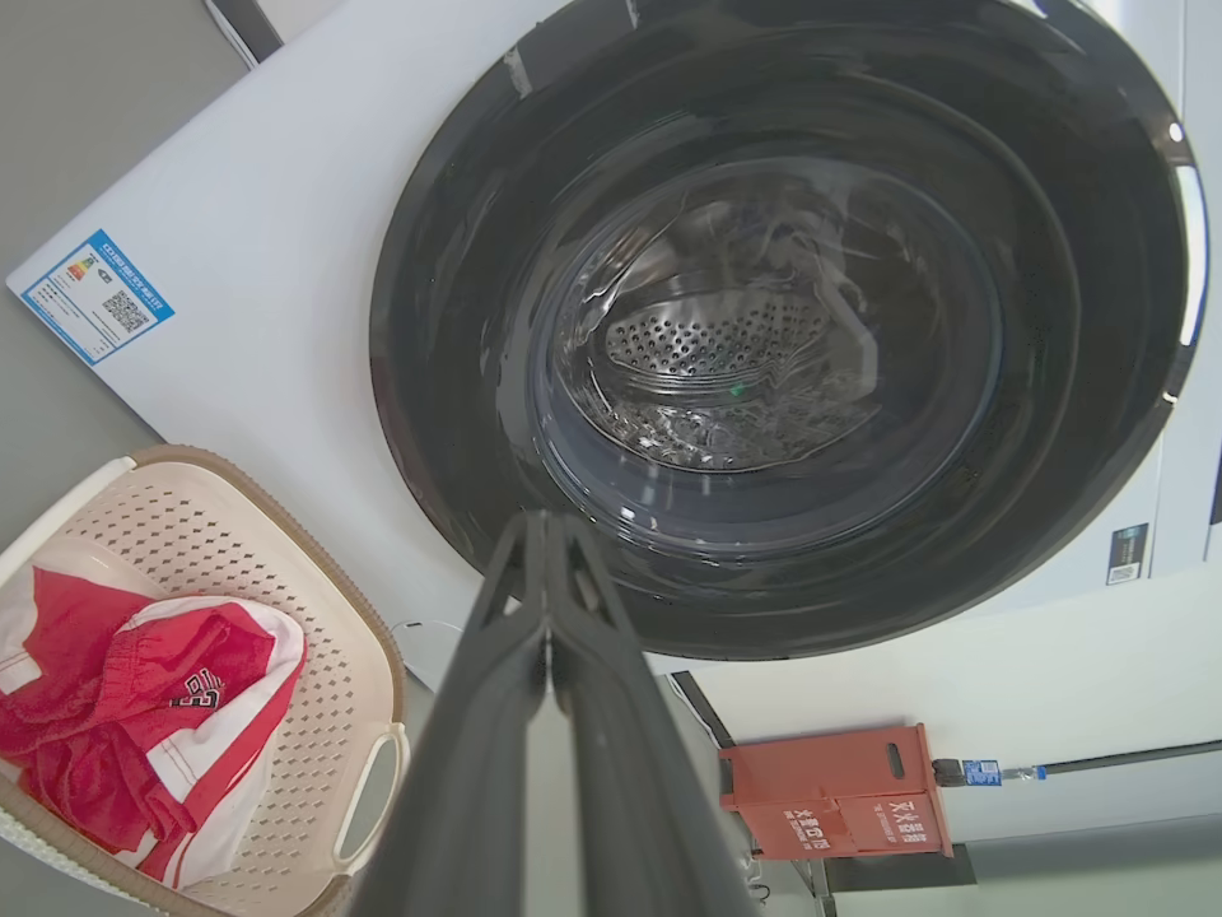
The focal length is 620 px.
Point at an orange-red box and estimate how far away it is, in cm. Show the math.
Location: (830, 794)
Edges: (736, 812), (937, 790)
Apparent size = sqrt((937 - 736)**2 + (812 - 790)**2) = 202 px
Actual size ~ 40.7 cm
Distance = focal length * actual size / apparent size = 620 * 40.7 / 202 = 124.9 cm
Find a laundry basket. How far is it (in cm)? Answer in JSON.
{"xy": [168, 513], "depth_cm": 43.2}
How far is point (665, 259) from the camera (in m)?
0.388
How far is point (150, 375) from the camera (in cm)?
47.1
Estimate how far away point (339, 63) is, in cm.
31.3
